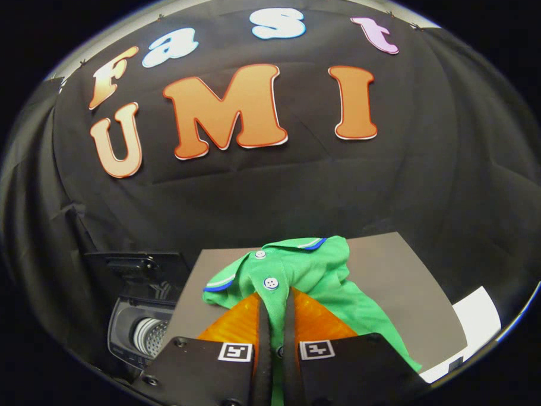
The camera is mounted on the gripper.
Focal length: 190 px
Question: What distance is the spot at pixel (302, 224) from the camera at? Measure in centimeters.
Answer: About 73.3 cm

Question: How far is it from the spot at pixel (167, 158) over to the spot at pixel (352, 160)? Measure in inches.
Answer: About 25.5 in

